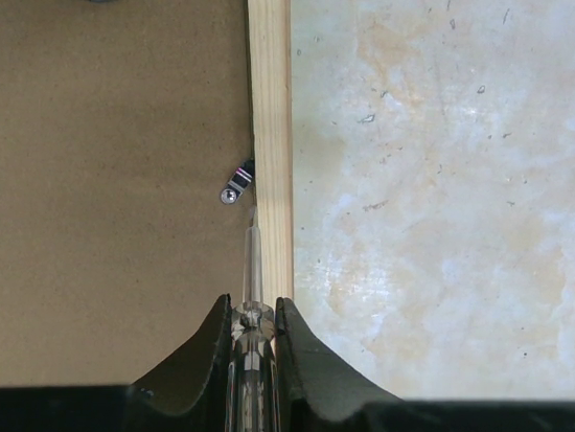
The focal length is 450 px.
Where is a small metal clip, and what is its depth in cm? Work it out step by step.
Position in the image: (242, 178)
Endpoints: (223, 203), (254, 162)
Apparent size = √((254 - 223)² + (203 - 162)²) = 51 px
Actual size ≈ 2.2 cm
Distance = focal length × actual size / apparent size = 450 × 2.2 / 51 = 19.4 cm
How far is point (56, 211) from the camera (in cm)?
20.9
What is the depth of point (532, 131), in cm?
18.9
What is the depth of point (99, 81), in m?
0.185
